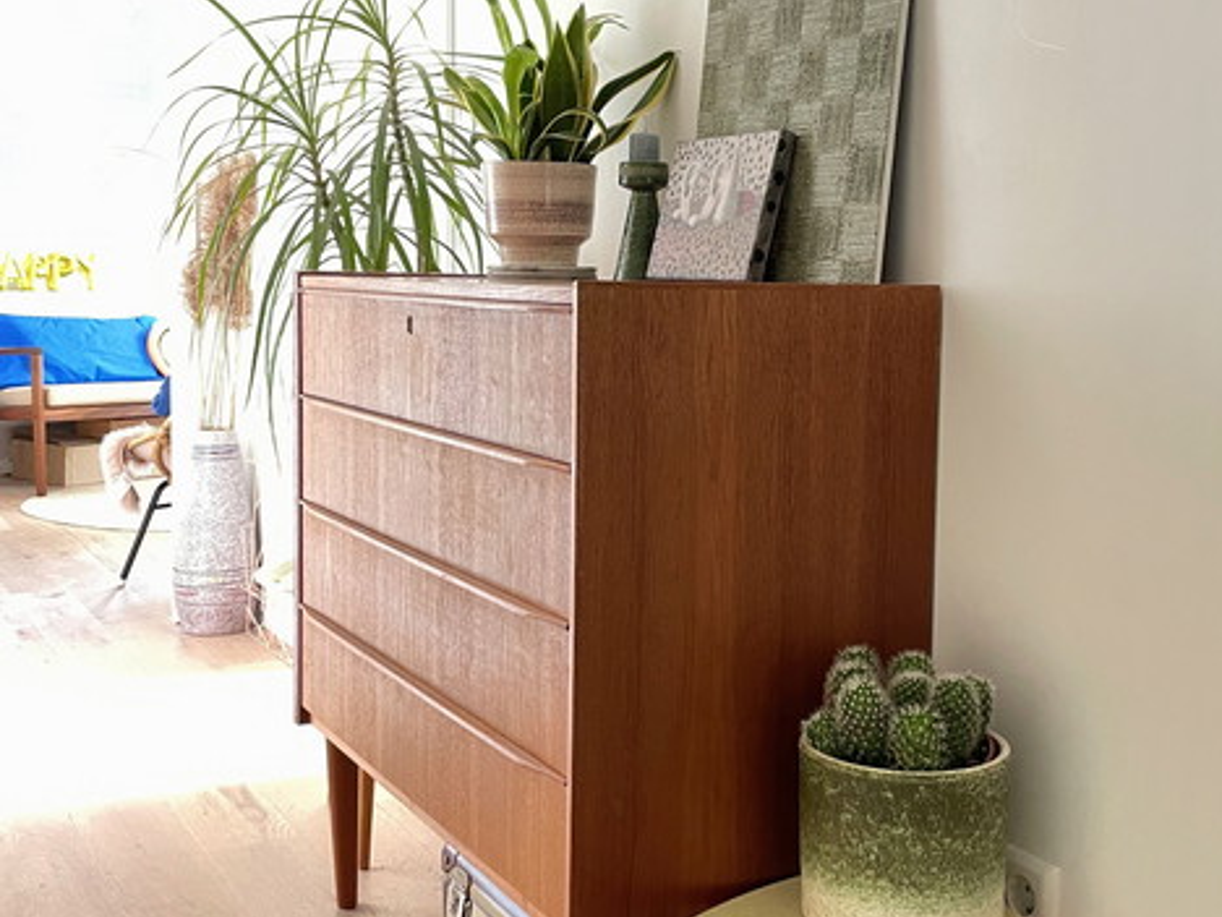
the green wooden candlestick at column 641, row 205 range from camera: 230 centimeters
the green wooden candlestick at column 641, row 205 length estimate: 15 centimeters
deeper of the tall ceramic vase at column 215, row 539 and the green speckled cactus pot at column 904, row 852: the tall ceramic vase
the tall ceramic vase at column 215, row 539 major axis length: 35 centimeters
